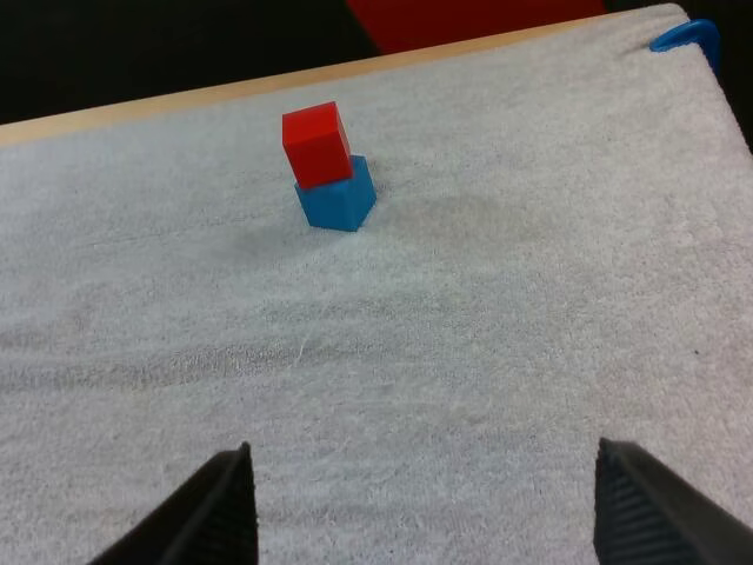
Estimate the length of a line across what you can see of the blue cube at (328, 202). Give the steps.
Physical size ≈ 5.4 cm
Opposite edges: (304, 212), (372, 185)
Size in the image = √((372 − 304)² + (212 − 185)²) = 73 px
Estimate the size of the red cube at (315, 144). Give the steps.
Physical size ≈ 5.4 cm
Opposite edges: (305, 108), (326, 183)
Size in the image = √((326 − 305)² + (183 − 108)²) = 78 px
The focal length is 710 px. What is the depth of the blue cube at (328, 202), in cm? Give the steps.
Distance = focal length × physical size / size in the image = 710 × 5.4 / 73 = 52.5 cm
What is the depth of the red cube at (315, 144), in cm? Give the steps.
Distance = focal length × physical size / size in the image = 710 × 5.4 / 78 = 49.2 cm
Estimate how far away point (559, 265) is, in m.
0.451
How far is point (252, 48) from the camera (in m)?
1.000
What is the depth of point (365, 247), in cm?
50.6
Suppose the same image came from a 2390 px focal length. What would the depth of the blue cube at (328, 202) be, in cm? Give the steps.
Distance = focal length × physical size / size in the image = 2390 × 5.4 / 73 = 176.8 cm
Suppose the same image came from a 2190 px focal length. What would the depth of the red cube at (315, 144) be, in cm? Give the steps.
Distance = focal length × physical size / size in the image = 2190 × 5.4 / 78 = 151.6 cm
